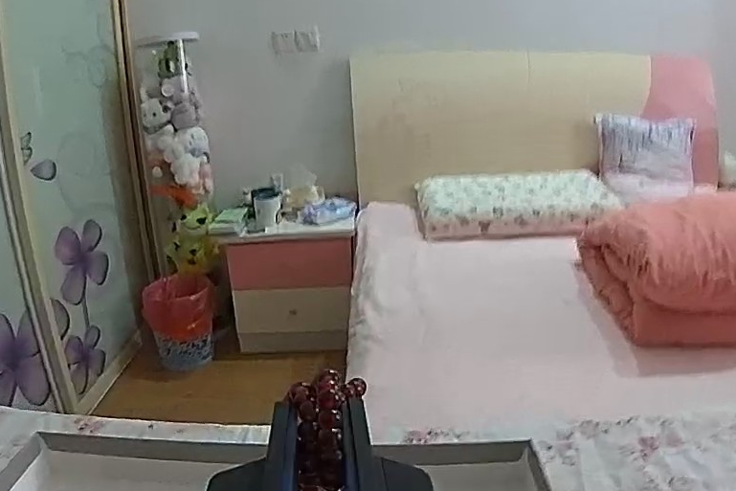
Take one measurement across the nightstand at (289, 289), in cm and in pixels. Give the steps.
Real size ≈ 46.2 cm
Edges: (288, 221), (291, 350)
Size in the image = √((291 - 288)² + (350 - 221)²) = 129 px
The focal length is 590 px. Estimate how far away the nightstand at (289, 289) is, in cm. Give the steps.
Depth = focal length × real size / size in the image = 590 × 46.2 / 129 = 211.3 cm
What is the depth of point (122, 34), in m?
2.116
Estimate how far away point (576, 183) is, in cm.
190.6
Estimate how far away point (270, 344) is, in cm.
210.6
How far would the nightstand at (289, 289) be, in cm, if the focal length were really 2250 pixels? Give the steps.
Depth = focal length × real size / size in the image = 2250 × 46.2 / 129 = 805.8 cm
